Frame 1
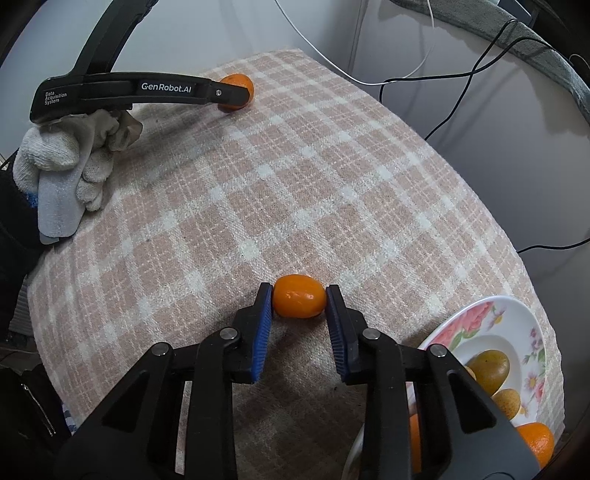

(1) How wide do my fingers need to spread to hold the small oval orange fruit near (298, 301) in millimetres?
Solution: 28
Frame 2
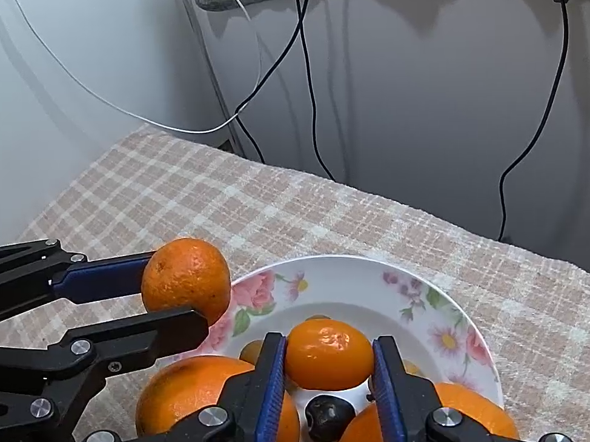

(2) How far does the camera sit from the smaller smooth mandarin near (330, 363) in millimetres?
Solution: 108
